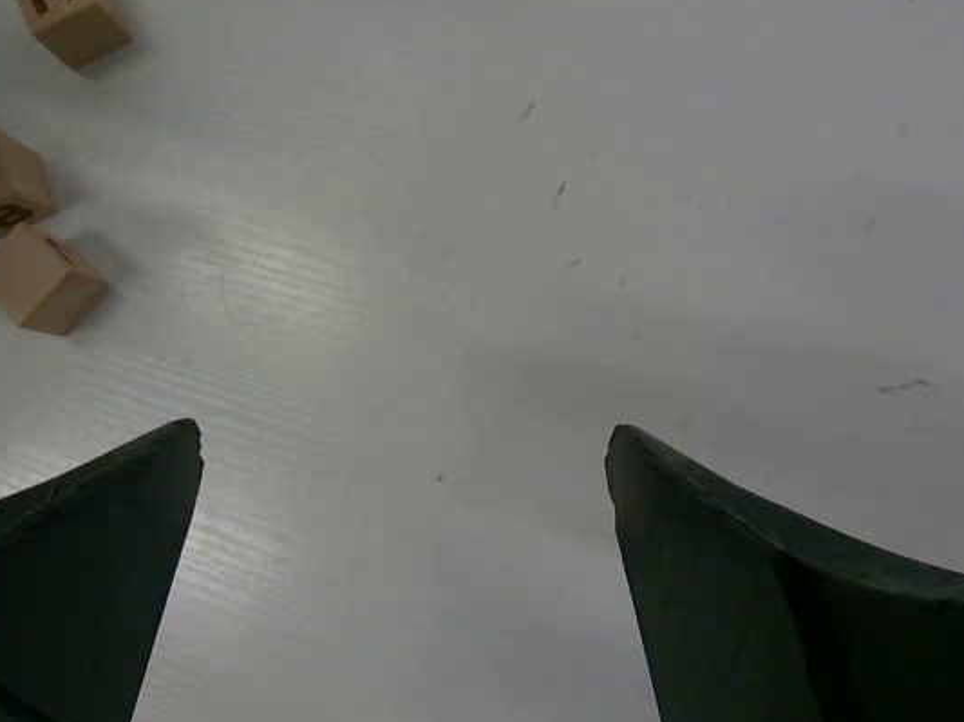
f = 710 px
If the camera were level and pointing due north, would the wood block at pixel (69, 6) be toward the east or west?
west
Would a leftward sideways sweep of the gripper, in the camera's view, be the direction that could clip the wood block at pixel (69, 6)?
yes
